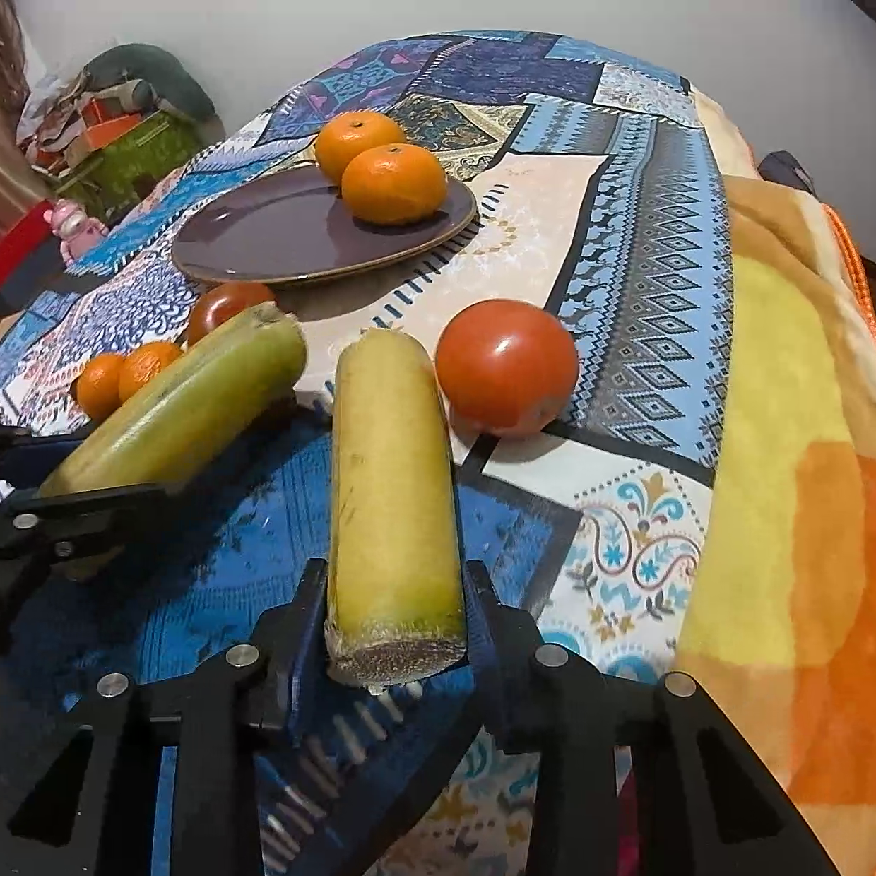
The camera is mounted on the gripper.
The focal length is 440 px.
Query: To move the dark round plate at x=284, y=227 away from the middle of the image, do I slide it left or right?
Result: Left
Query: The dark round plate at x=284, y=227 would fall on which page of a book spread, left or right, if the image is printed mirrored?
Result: Right
